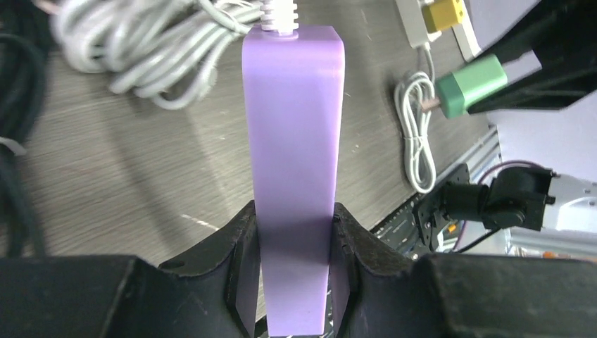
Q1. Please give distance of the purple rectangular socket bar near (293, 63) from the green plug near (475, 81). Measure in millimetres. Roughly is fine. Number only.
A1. 201

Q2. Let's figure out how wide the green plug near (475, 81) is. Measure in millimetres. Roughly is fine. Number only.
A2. 28

